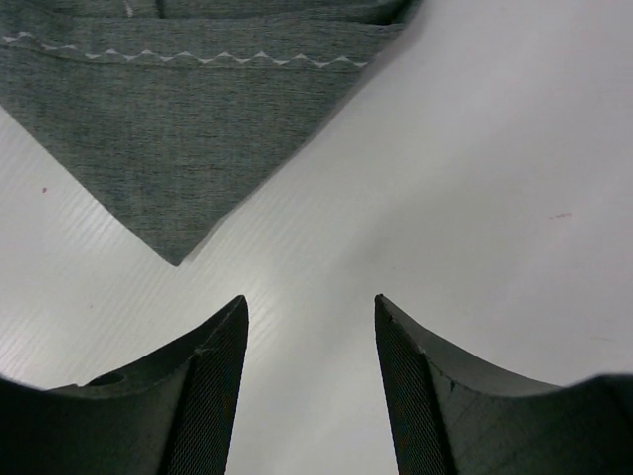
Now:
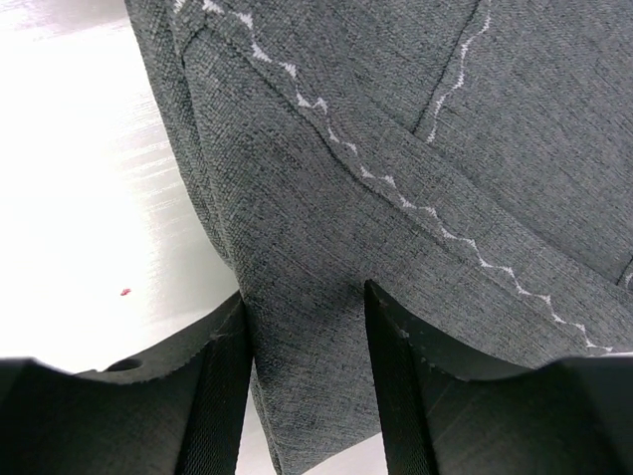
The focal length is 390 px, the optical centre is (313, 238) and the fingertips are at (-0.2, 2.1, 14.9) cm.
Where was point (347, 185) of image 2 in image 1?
[85, 68]
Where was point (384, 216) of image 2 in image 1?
[123, 72]
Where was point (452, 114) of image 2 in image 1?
out of view
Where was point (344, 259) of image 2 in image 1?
[112, 109]
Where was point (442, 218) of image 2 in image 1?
[157, 51]
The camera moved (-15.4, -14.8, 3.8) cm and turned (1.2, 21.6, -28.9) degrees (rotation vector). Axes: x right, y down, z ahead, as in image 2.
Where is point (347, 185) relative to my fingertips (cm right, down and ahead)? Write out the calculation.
Match in image 1: (85, 68)
Lens distortion: small
Without the rotation = (85, 68) rotated by (-1.2, -21.6, 28.9) degrees = (-1, -130)
Shift in x = -1 - 347 = -348 px
Pixels from centre = -1 - 313 = -314 px
Depth = (focal length * move right - pixels from centre * move ahead) / shift = (390 * (-15.4) - (-314) * 3.8) / (-348) = (-6006 - (-1193.2)) / (-348) = -4812.8 / (-348) = 13.8 cm
Right of the camera = (x - centre x) * depth / focal length = (347 - 313) * 13.8 / 390 = 1.2 cm
Down from the camera = (y - centre y) * depth / focal length = (185 - 238) * 13.8 / 390 = -1.9 cm
Offset = (right, down, depth) - fingertips = (1.2, -1.9, 13.8) - (-0.2, 2.1, 14.9) = (1.4, -4.0, -1.1) cm
Would the fingertips close on that exact spot? no
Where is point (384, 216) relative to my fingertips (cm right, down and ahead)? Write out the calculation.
Match in image 1: (123, 72)
Lens distortion: small
Without the rotation = (123, 72) rotated by (-1.2, -21.6, 28.9) degrees = (47, -88)
Shift in x = 47 - 384 = -337 px
Pixels from centre = 47 - 313 = -266 px
Depth = (focal length * move right - pixels from centre * move ahead) / shift = (390 * (-15.4) - (-266) * 3.8) / (-337) = (-6006 - (-1010.8)) / (-337) = -4995.2 / (-337) = 14.8 cm
Right of the camera = (x - centre x) * depth / focal length = (384 - 313) * 14.8 / 390 = 2.7 cm
Down from the camera = (y - centre y) * depth / focal length = (216 - 238) * 14.8 / 390 = -0.8 cm
Offset = (right, down, depth) - fingertips = (2.7, -0.8, 14.8) - (-0.2, 2.1, 14.9) = (2.9, -2.9, -0.1) cm
Would the fingertips close on that exact spot? no
